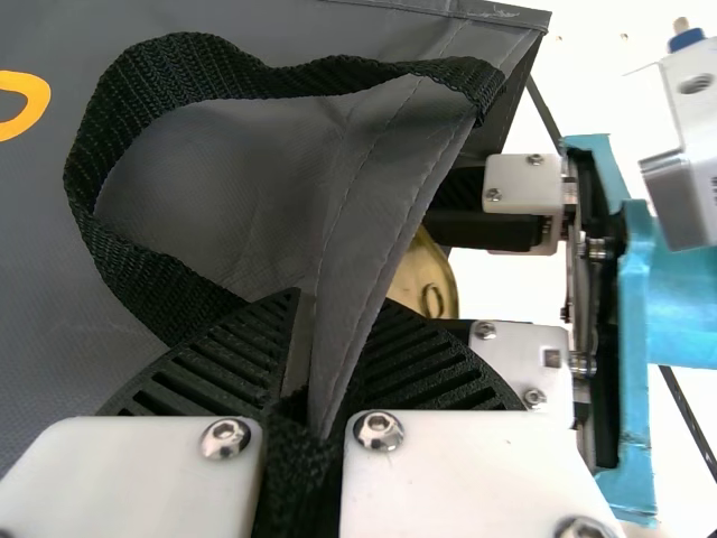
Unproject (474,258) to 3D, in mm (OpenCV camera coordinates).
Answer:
(110, -4, 415)

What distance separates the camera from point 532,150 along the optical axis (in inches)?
18.95

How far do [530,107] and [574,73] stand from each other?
106mm

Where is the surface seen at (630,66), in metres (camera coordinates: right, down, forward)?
(0.374, -0.269, 0.595)

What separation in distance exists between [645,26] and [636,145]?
22.8 centimetres

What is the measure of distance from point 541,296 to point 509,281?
0.038 metres

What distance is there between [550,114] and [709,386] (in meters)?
0.341

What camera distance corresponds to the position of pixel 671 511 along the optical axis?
387 millimetres

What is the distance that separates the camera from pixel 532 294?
0.424 meters

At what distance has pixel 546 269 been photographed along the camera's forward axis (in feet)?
1.443

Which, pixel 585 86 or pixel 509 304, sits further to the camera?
pixel 585 86

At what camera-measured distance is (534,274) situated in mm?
432

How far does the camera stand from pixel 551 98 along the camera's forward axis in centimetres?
52.0

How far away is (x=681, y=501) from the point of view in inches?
15.54

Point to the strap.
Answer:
(123, 84)

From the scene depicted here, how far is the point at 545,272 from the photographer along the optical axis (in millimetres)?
436
